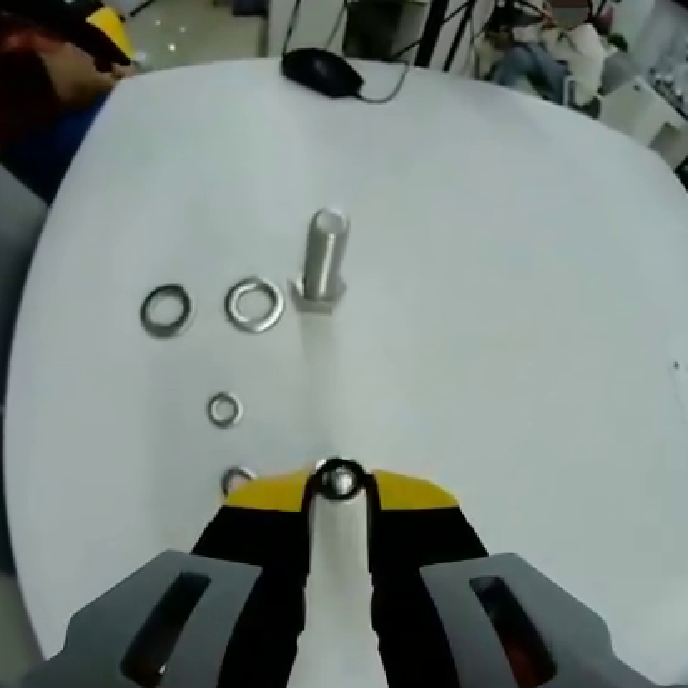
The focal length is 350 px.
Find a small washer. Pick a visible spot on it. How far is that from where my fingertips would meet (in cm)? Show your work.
Where the fingertips would meet: at (339, 479), depth ≈ 12.5 cm
Small washer: at (251, 286), depth ≈ 21.5 cm
Ahead = object depth − fingertip depth = 21.5 − 12.5 = 9.0 cm
Right of the fingertips ≈ -5.2 cm
Down from the fingertips ≈ -8.2 cm
Total distance = √(ahead² + right² + down²) = √(9.0² + (-5.2)² + (-8.2)²) = 13.2 cm
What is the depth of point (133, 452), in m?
0.16
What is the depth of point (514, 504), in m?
0.17
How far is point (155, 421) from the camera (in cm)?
17.3
